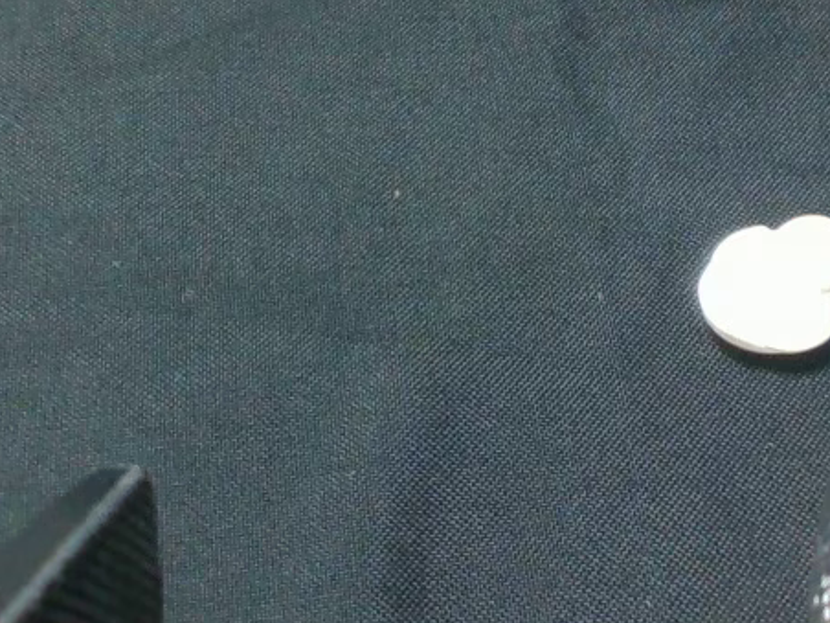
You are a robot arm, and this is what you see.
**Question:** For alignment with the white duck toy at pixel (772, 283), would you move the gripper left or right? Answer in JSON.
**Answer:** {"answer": "right"}

